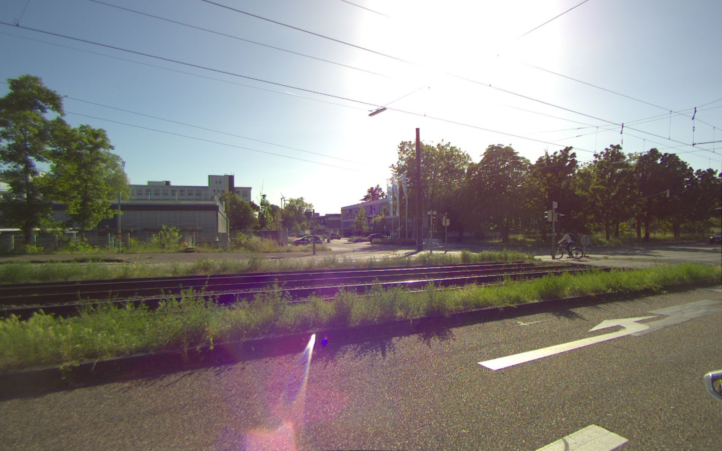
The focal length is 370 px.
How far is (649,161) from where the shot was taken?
2358 inches

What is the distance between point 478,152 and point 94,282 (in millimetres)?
47452

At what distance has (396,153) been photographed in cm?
6809

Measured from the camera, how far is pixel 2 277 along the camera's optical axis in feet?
30.3

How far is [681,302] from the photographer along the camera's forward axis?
7.96m

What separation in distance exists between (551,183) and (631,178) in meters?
12.9

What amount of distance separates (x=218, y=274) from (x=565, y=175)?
159 feet

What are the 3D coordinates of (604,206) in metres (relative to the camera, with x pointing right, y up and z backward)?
(35.04, 3.06, -53.90)

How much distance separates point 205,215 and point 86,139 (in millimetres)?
22257

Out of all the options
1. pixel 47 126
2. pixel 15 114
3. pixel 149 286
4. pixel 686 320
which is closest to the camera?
pixel 686 320

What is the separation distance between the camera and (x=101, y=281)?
952 centimetres

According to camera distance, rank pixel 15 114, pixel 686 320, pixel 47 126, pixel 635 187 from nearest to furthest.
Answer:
1. pixel 686 320
2. pixel 15 114
3. pixel 47 126
4. pixel 635 187

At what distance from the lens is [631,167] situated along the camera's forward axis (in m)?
62.0

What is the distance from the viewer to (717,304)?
24.9ft

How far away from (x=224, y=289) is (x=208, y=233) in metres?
30.1

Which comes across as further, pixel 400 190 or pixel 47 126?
pixel 400 190

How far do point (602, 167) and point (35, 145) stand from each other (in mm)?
60940

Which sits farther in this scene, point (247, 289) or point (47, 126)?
point (47, 126)

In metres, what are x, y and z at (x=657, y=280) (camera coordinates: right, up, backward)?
(7.91, -1.37, -9.98)

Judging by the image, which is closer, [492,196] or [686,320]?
[686,320]

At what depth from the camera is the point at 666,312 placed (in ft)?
22.5

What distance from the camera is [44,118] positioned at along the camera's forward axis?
2262 cm

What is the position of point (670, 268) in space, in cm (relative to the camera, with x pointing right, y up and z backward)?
(917, -116, -1107)
